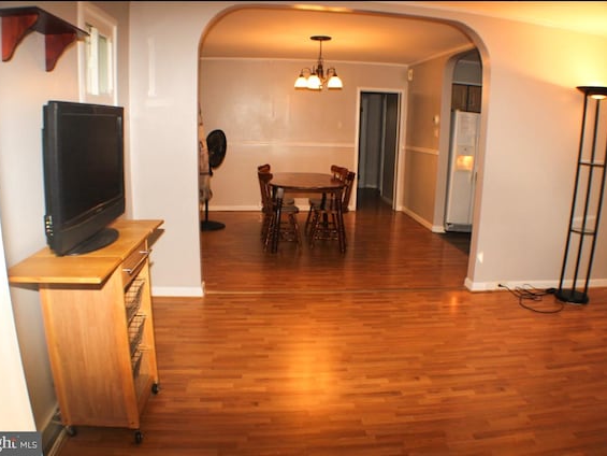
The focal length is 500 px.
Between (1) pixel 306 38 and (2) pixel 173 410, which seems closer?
(2) pixel 173 410

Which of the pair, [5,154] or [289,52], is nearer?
[5,154]

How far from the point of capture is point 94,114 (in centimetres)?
208

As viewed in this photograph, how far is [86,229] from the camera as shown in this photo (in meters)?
2.02

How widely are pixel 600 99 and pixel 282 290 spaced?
296 centimetres

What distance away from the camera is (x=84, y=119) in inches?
78.0

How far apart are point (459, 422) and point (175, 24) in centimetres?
301

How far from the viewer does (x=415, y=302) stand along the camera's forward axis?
388 centimetres

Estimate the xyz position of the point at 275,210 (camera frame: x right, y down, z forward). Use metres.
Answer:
(-0.29, -0.19, 5.20)

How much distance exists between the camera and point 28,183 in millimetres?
2000

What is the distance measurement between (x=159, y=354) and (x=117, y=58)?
1.87m

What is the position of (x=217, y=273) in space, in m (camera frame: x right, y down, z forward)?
(-0.77, 0.41, 4.49)

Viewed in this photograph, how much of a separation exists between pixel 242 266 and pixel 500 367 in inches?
102

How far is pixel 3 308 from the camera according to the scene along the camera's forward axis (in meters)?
1.31

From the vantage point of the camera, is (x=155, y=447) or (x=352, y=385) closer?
(x=155, y=447)

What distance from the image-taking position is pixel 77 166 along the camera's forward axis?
194cm

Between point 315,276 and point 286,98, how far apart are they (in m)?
3.81

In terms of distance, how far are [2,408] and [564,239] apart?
4206mm

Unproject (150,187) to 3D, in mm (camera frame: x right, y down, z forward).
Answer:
(-1122, -296, 3666)

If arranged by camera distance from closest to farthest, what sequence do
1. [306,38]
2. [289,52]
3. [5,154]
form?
1. [5,154]
2. [306,38]
3. [289,52]

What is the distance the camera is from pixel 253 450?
81.9 inches

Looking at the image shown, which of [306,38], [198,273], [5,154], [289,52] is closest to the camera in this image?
[5,154]

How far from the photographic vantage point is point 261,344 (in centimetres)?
308
